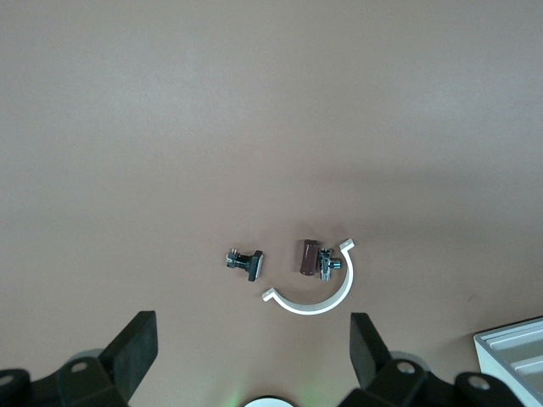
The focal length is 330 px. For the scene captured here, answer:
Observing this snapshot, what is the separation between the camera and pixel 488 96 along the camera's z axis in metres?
0.550

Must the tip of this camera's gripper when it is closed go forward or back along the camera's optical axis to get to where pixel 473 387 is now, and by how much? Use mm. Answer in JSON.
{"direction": "back", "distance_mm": 69}

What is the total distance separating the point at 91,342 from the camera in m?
0.662

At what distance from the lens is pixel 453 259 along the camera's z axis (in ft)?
2.024

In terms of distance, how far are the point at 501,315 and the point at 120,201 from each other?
765mm

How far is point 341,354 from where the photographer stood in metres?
0.664

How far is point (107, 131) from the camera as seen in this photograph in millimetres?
568

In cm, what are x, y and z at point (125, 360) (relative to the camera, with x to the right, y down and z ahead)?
(-5.4, 5.6, 11.8)

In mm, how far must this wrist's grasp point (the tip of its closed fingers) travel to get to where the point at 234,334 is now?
533

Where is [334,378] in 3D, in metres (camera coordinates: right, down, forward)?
(0.125, 0.356, 0.677)

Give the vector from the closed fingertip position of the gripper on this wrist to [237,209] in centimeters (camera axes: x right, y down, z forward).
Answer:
(-5.5, -5.9, 43.4)

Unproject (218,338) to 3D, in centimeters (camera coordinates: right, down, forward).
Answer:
(-11.2, 26.5, 65.9)

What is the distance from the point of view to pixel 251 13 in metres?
0.524

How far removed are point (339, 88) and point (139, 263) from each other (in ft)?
1.583

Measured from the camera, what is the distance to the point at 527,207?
1.946ft

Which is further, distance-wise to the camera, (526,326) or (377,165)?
(526,326)

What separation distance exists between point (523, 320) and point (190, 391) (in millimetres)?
691

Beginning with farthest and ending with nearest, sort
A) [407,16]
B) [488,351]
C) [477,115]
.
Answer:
[488,351]
[477,115]
[407,16]

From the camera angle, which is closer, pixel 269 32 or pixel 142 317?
pixel 142 317

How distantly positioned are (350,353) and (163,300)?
563 mm

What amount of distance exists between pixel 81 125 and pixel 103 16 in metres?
0.180

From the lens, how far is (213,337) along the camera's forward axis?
658 mm

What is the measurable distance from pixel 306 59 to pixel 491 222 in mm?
444

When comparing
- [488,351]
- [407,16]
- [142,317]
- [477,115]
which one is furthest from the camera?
[488,351]

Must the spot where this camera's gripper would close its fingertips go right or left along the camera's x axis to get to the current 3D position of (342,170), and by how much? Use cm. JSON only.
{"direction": "right", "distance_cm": 13.1}

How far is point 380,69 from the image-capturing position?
1.777 ft
